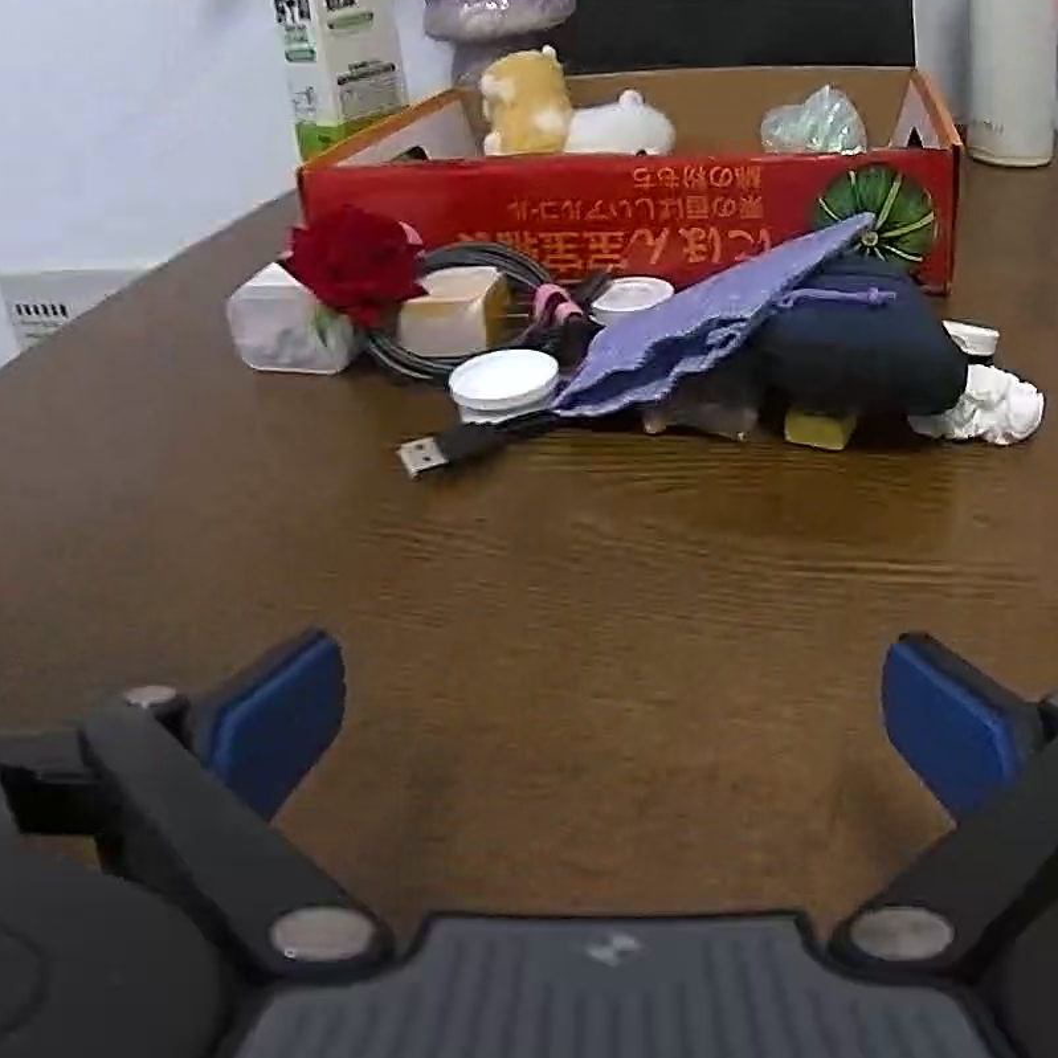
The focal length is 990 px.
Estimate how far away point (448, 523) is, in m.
0.318
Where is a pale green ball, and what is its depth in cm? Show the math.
Position in the image: (813, 121)
Edge pixels: (761, 120), (861, 118)
Span in pixels = sqrt((861 - 761)**2 + (120 - 118)**2) = 100 px
Physical span ~ 6.2 cm
Distance from the camera = focal length * physical span / span in pixels = 990 * 6.2 / 100 = 61.4 cm
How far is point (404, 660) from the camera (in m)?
0.260
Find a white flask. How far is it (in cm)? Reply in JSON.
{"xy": [1008, 1], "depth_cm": 57.4}
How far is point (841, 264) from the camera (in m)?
0.369
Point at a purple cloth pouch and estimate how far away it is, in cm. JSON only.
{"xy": [701, 326], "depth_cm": 31.5}
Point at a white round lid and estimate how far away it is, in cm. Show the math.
Position in the image: (502, 382)
Edge pixels: (453, 401), (558, 369)
Span in pixels = sqrt((558 - 453)**2 + (401 - 369)**2) = 110 px
Physical span ~ 4.1 cm
Distance from the camera = focal length * physical span / span in pixels = 990 * 4.1 / 110 = 36.9 cm
